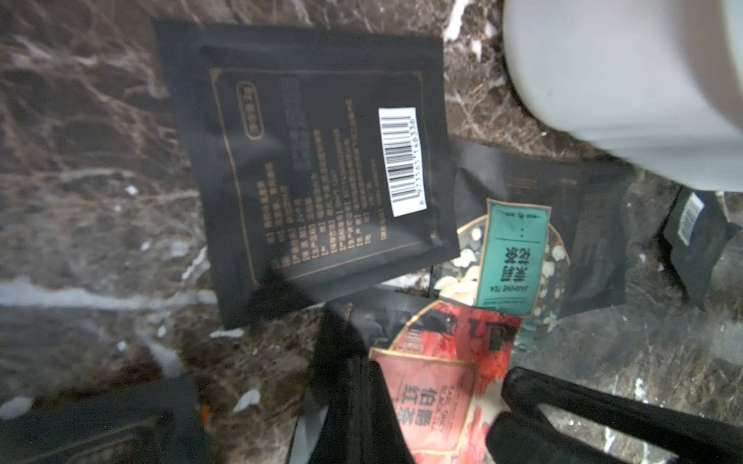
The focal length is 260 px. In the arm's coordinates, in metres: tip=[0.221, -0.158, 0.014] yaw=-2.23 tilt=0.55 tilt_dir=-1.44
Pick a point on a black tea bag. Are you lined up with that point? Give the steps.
Black tea bag: pixel (314, 161)
Going straight down, the gripper lands at: (363, 370)
Gap right in the picture ≈ -0.018 m
Gap up in the picture ≈ 0.070 m
Picture right, in the arm's axes = (cos(yaw), sin(yaw)) = (cos(-2.23), sin(-2.23)) = (-0.612, -0.790)
Picture up, in the arm's axes = (-sin(yaw), cos(yaw)) = (0.790, -0.612)
Move = gap right × picture right + gap up × picture up = -0.018 × (-0.612, -0.790) + 0.070 × (0.790, -0.612) = (0.066, -0.029) m
Goal = tip + move = (0.221, -0.158) + (0.066, -0.029) = (0.287, -0.187) m
Length of the move = √(0.066² + (-0.029)²) = 0.072 m
Lined up (within 0.02 m)? 0.072 ≥ 0.02, so no
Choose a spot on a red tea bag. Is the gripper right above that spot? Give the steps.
Red tea bag: pixel (438, 386)
Going straight down, the gripper lands at: (363, 370)
Gap right in the picture ≈ 0.028 m
Gap up in the picture ≈ -0.009 m
Picture right, in the arm's axes = (cos(yaw), sin(yaw)) = (cos(-2.23), sin(-2.23)) = (-0.612, -0.790)
Picture up, in the arm's axes = (-sin(yaw), cos(yaw)) = (0.790, -0.612)
Move = gap right × picture right + gap up × picture up = 0.028 × (-0.612, -0.790) + (-0.009) × (0.790, -0.612) = (-0.024, -0.017) m
Goal = tip + move = (0.221, -0.158) + (-0.024, -0.017) = (0.197, -0.175) m
Length of the move = √((-0.024)² + (-0.017)²) = 0.029 m
Lined up (within 0.02 m)? 0.029 ≥ 0.02, so no
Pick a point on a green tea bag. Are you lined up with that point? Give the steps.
Green tea bag: pixel (511, 256)
Going straight down, the gripper lands at: (363, 370)
Gap right in the picture ≈ 0.068 m
Gap up in the picture ≈ 0.036 m
Picture right, in the arm's axes = (cos(yaw), sin(yaw)) = (cos(-2.23), sin(-2.23)) = (-0.612, -0.790)
Picture up, in the arm's axes = (-sin(yaw), cos(yaw)) = (0.790, -0.612)
Move = gap right × picture right + gap up × picture up = 0.068 × (-0.612, -0.790) + 0.036 × (0.790, -0.612) = (-0.013, -0.076) m
Goal = tip + move = (0.221, -0.158) + (-0.013, -0.076) = (0.208, -0.234) m
Length of the move = √((-0.013)² + (-0.076)²) = 0.077 m
Lined up (within 0.02 m)? 0.077 ≥ 0.02, so no
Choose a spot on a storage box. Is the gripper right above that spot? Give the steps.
Storage box: pixel (624, 81)
Going straight down, the gripper lands at: (363, 370)
Gap right in the picture ≈ 0.069 m
Gap up in the picture ≈ 0.092 m
Picture right, in the arm's axes = (cos(yaw), sin(yaw)) = (cos(-2.23), sin(-2.23)) = (-0.612, -0.790)
Picture up, in the arm's axes = (-sin(yaw), cos(yaw)) = (0.790, -0.612)
Move = gap right × picture right + gap up × picture up = 0.069 × (-0.612, -0.790) + 0.092 × (0.790, -0.612) = (0.030, -0.111) m
Goal = tip + move = (0.221, -0.158) + (0.030, -0.111) = (0.251, -0.269) m
Length of the move = √(0.030² + (-0.111)²) = 0.115 m
Lined up (within 0.02 m)? 0.115 ≥ 0.02, so no
